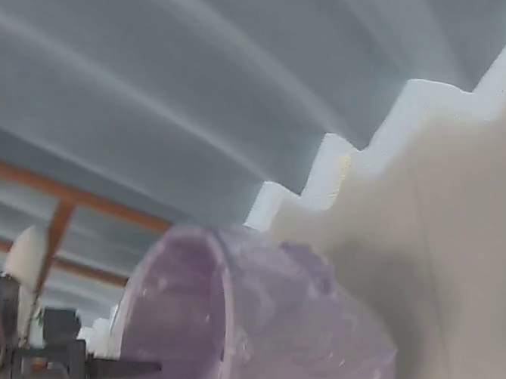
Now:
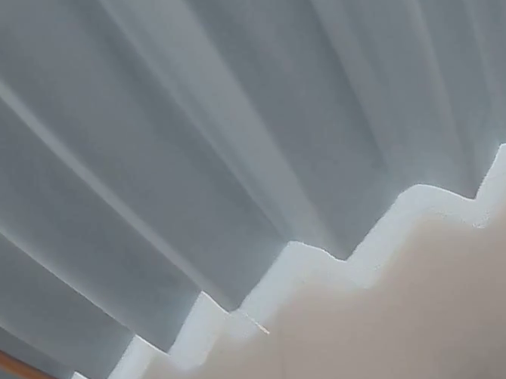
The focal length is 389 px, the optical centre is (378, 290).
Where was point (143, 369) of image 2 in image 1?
[275, 211]
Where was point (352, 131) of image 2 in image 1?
out of view
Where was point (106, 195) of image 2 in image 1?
[238, 43]
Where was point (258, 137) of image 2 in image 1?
out of view
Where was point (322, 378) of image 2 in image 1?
[455, 206]
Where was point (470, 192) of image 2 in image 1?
out of view
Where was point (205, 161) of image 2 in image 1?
[329, 3]
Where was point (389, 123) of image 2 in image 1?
out of view
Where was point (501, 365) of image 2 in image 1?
out of view
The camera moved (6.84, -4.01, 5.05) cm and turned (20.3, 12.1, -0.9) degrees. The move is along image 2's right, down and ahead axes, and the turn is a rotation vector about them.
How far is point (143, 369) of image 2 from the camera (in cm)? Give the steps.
Match in image 1: (275, 211)
Lens distortion: too large to triangulate
Depth ≈ 68.7 cm
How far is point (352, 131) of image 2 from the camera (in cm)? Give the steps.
Match in image 1: out of view, so can't triangulate
Depth ≈ 51.3 cm
